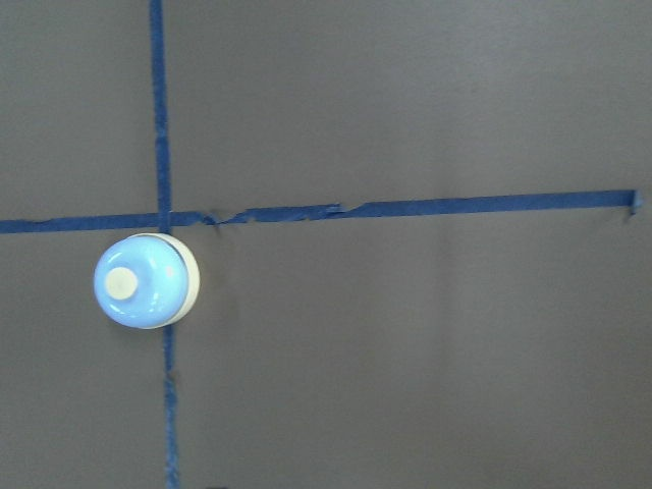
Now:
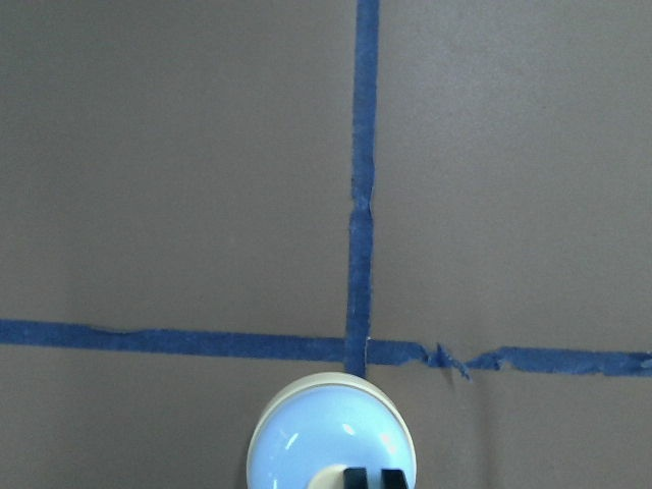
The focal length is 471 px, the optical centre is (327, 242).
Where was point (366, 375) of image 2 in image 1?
[171, 233]
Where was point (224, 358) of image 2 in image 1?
[94, 230]
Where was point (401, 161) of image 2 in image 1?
[183, 103]
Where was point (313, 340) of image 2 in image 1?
[140, 216]
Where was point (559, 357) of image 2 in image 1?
[282, 211]
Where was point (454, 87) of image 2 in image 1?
[211, 52]
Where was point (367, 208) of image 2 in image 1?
[164, 135]
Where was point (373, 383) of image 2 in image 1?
[175, 237]
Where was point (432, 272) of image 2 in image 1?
[204, 168]
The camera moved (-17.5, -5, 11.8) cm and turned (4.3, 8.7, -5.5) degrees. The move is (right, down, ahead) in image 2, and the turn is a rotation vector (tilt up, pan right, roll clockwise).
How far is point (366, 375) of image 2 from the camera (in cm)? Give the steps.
Match in image 1: (171, 233)
Lens distortion: small
Without the rotation = (171, 233) rotated by (-4.3, -8.7, 5.5) degrees = (87, 249)
Parallax in x = 87 − 366 = -279 px
Pixels from centre = 87 − 327 = -240 px
Depth = (focal length × move right − pixels from centre × move ahead) / parallax = (471 × (-17.5) − (-240) × 11.8) / (-279) = (-8242.5 − (-2832)) / (-279) = -5410.5 / (-279) = 19.4 cm
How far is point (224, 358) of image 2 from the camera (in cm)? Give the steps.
Match in image 1: (94, 230)
Lens distortion: small
Without the rotation = (94, 230) rotated by (-4.3, -8.7, 5.5) degrees = (-2, 238)
Parallax in x = -2 − 224 = -226 px
Pixels from centre = -2 − 327 = -329 px
Depth = (focal length × move right − pixels from centre × move ahead) / parallax = (471 × (-17.5) − (-329) × 11.8) / (-226) = (-8242.5 − (-3882.2)) / (-226) = -4360.3 / (-226) = 19.3 cm
